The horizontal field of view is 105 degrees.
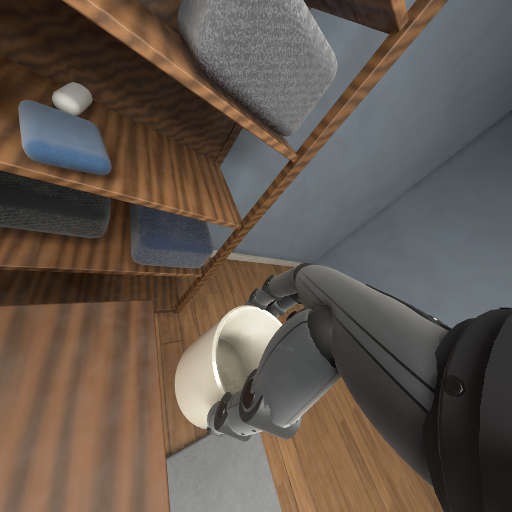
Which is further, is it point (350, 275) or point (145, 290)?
point (350, 275)

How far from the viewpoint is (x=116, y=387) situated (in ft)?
1.148

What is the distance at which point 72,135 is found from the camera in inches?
20.44

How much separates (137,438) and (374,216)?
2848mm

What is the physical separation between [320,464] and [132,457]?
164.5 cm

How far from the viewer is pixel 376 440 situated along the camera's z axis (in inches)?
69.83

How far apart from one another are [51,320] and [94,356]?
0.328 ft

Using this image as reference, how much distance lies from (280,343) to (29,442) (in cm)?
42.8

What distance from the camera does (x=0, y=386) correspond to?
0.917ft

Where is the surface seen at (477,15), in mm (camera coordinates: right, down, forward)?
(1175, -1276, 1035)

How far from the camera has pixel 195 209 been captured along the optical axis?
74.8 cm

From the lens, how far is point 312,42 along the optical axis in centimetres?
46.6

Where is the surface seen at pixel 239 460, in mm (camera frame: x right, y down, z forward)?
(-90, 1117, 1065)

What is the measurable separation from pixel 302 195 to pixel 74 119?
1487 millimetres

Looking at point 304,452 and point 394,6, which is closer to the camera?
point 394,6

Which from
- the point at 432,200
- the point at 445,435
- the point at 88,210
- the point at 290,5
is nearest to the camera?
the point at 445,435

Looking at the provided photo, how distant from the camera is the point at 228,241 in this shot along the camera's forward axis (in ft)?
3.108

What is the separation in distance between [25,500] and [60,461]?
3.7 cm

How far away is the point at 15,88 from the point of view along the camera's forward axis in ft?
1.895

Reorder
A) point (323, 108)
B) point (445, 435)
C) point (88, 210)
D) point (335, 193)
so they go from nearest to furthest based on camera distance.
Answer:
point (445, 435) → point (88, 210) → point (323, 108) → point (335, 193)

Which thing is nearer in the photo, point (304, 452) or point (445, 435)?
point (445, 435)

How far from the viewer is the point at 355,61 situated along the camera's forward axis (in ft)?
3.330

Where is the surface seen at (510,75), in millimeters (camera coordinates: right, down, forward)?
(1861, -1320, 1426)
